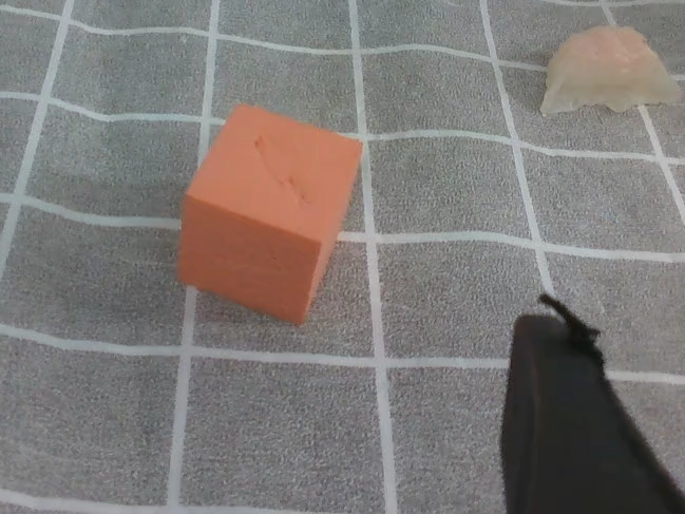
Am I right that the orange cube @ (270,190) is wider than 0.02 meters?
Yes
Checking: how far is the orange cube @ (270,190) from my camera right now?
~223 millimeters
